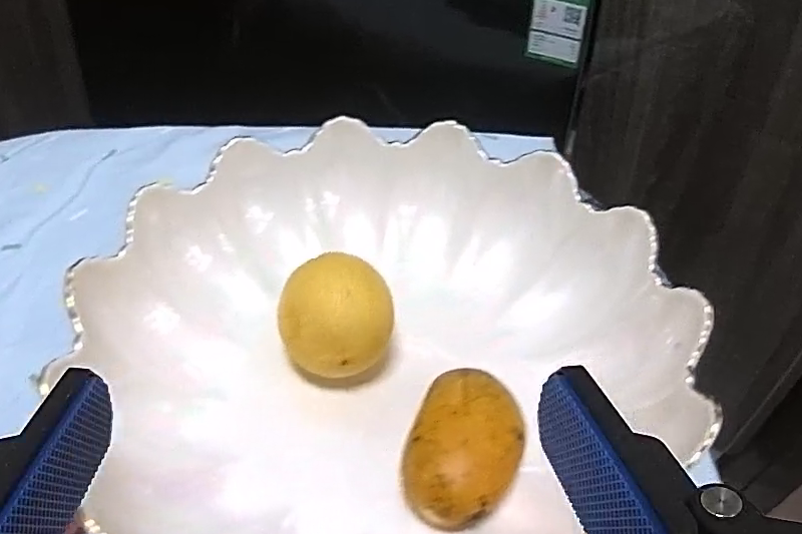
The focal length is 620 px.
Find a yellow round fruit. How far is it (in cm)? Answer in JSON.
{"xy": [334, 316], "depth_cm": 26.3}
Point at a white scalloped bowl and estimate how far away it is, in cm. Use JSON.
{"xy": [251, 483], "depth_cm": 24.7}
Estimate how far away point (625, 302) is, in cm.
27.2
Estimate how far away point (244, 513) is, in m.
0.233
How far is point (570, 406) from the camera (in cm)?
9.6
